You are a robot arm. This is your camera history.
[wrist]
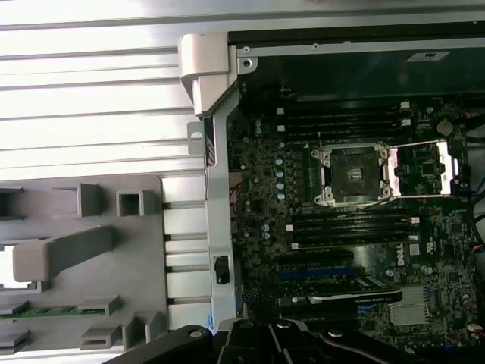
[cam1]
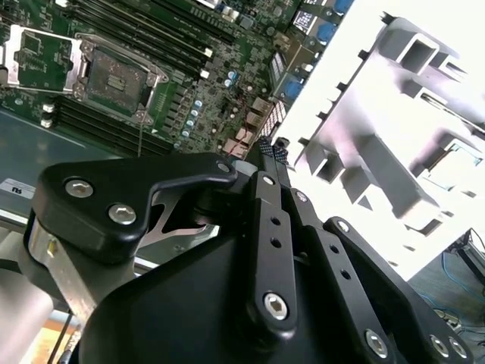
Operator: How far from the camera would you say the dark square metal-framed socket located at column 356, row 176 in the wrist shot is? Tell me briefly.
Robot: It's roughly 36.0 cm from the lens.
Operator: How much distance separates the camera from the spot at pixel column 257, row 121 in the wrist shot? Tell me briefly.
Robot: 35.6 cm.
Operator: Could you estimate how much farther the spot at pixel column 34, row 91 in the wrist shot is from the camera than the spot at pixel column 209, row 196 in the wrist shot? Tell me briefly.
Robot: Around 17.0 cm deeper.
